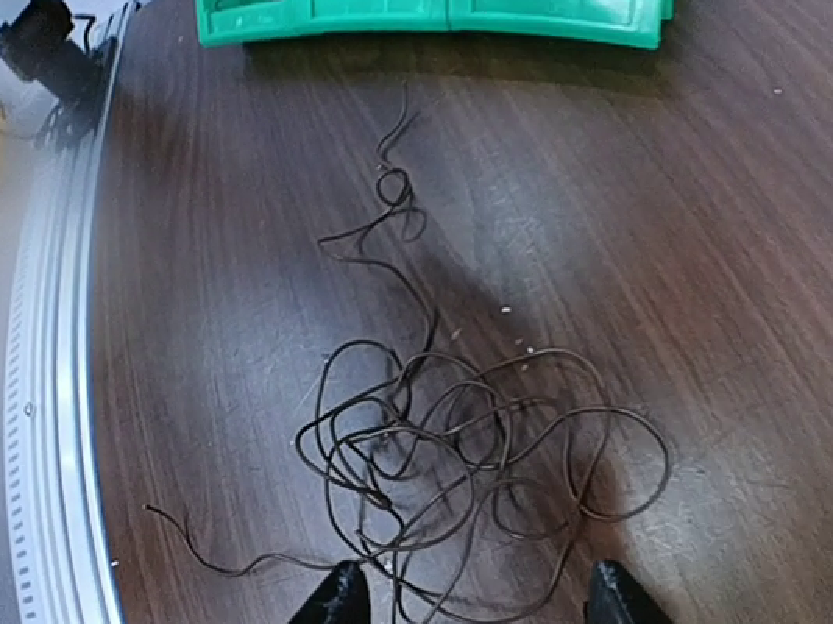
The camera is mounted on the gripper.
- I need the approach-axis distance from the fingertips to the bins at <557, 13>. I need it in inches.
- 9.0 inches
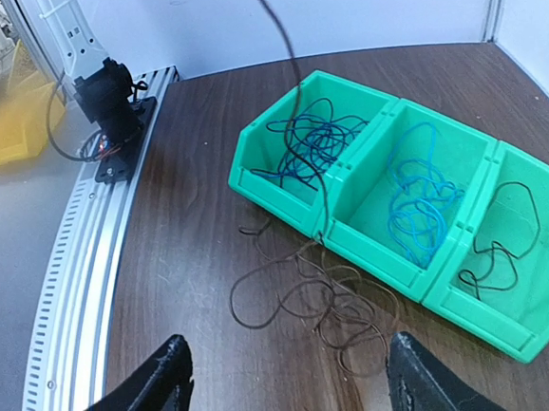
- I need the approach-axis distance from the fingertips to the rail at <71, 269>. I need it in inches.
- 8.3 inches
